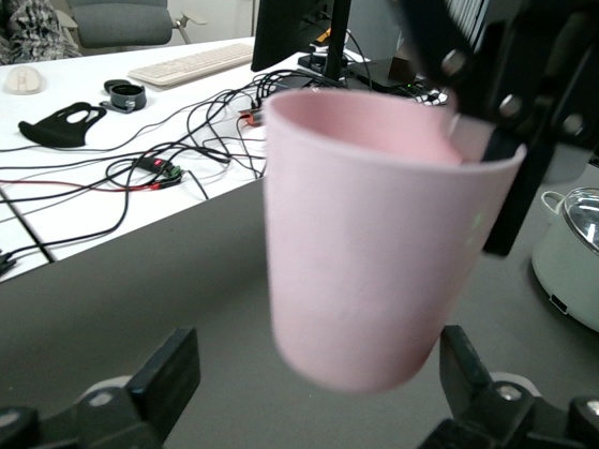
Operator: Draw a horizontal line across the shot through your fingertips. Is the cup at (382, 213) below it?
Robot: No
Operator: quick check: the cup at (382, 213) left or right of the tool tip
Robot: Right
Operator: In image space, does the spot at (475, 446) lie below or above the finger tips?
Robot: Below
